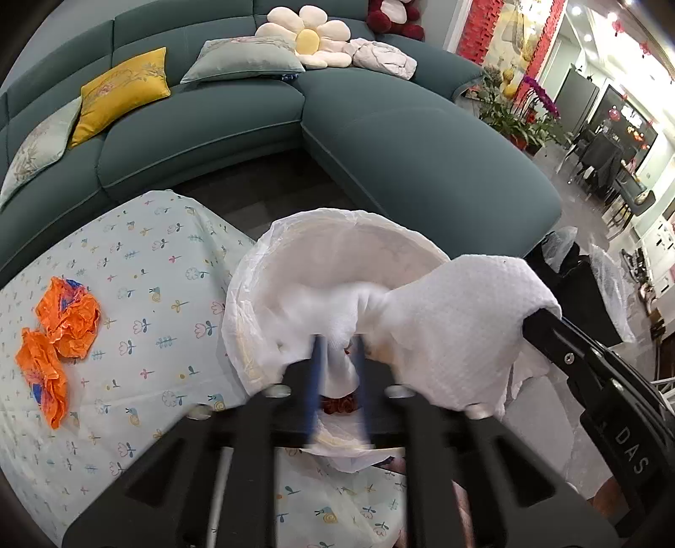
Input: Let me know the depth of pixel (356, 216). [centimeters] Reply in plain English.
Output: About 28.9cm.
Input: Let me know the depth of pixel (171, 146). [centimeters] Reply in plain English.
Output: About 56.1cm.
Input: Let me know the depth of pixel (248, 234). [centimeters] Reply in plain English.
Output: About 85.0cm.
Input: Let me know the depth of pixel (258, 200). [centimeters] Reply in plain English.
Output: About 93.6cm.
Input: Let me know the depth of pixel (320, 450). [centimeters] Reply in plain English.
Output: About 15.8cm.
